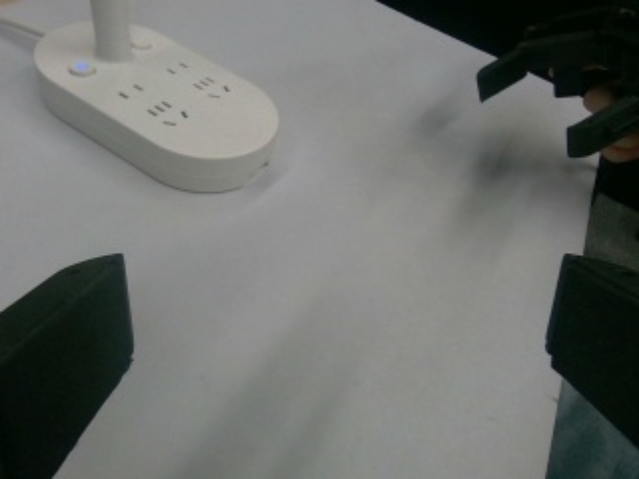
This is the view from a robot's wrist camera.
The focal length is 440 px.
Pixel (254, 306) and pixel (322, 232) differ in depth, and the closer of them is pixel (254, 306).
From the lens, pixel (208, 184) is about 26.9 cm away.
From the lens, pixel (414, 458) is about 20.8 cm away.
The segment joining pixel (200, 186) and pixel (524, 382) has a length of 22.3 cm.
